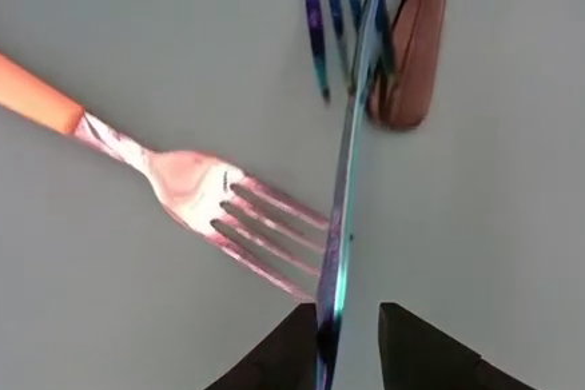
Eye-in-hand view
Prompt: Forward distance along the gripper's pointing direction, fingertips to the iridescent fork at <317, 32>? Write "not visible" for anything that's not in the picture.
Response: Something like 53 millimeters.

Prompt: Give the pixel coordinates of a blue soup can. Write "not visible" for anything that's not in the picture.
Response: not visible

